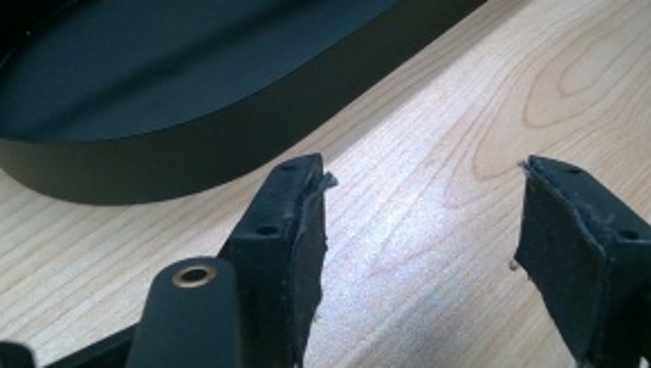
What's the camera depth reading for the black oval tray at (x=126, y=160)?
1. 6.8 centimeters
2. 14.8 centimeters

2.

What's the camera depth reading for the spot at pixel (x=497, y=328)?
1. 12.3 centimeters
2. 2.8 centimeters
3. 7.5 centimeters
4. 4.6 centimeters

1.

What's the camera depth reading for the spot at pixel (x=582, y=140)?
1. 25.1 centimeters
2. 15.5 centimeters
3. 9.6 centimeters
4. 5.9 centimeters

2.

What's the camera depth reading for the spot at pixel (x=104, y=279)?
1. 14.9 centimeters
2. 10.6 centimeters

1.

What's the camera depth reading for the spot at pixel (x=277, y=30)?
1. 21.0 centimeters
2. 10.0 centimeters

1.

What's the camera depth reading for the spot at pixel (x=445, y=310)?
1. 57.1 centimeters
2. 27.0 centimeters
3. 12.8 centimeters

3.

